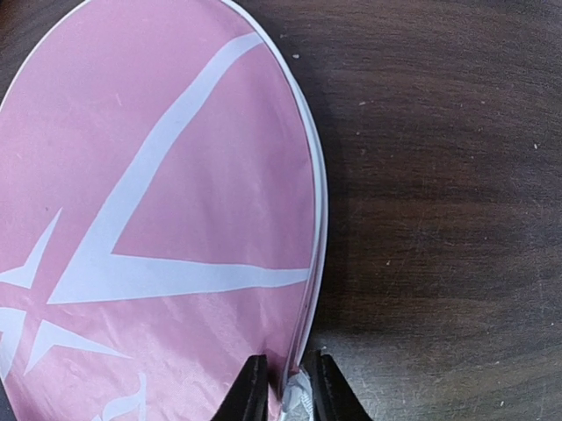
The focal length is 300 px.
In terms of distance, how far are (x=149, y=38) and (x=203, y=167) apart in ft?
0.271

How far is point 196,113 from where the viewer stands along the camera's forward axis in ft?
0.417

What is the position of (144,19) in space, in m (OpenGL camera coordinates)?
(-0.078, 0.105, -0.130)

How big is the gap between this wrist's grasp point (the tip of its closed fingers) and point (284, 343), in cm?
2.1

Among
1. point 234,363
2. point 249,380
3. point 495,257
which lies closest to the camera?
point 249,380

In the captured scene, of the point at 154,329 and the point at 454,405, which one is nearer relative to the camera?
the point at 454,405

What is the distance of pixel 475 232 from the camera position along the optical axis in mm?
101

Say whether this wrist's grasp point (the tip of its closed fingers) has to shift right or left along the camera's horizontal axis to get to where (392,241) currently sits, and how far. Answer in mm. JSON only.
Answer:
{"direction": "right", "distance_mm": 38}

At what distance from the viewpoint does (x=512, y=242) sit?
0.098m

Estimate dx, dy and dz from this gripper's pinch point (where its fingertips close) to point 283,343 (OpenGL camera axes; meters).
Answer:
(-0.003, 0.000, -0.021)

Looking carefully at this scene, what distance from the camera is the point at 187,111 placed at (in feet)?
0.420

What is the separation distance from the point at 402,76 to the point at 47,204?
0.667 ft

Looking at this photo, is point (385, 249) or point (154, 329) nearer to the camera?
point (385, 249)

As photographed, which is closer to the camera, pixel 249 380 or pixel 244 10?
pixel 249 380

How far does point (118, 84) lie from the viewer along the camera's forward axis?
0.136 m

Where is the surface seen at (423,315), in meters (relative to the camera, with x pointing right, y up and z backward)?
(0.055, -0.042, -0.104)

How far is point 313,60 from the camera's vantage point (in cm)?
10.9

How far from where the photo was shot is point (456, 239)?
0.335 ft

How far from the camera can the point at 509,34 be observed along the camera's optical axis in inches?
3.74

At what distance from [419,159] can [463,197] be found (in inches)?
0.92

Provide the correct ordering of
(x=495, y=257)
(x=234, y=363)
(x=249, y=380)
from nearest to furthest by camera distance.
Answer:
(x=249, y=380)
(x=495, y=257)
(x=234, y=363)

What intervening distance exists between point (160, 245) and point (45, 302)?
0.109 metres

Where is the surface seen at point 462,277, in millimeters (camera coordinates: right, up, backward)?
(70, -27, -102)

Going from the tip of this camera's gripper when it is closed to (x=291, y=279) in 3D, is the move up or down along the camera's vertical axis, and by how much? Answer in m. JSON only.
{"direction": "up", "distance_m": 0.027}

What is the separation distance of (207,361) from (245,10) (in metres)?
0.163

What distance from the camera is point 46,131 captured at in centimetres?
14.4

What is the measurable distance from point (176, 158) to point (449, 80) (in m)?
0.124
